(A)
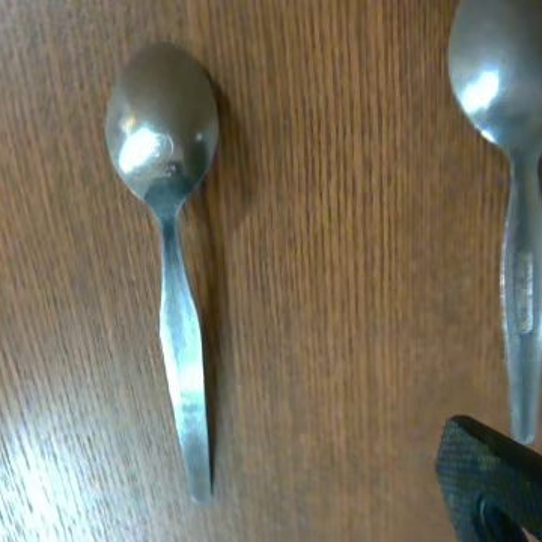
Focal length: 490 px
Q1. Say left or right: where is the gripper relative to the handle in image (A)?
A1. Left.

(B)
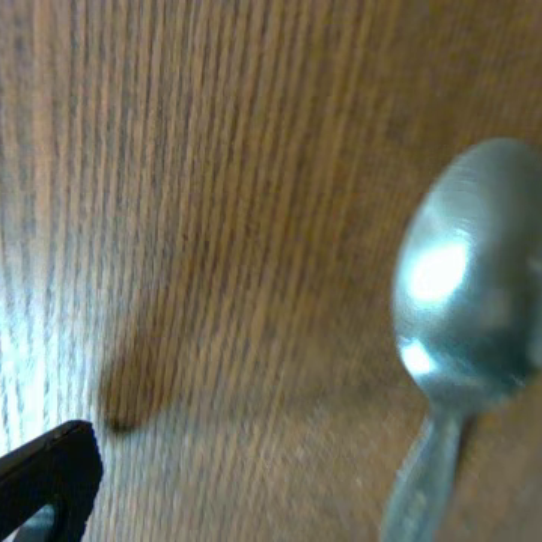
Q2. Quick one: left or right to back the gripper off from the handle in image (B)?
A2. Left.

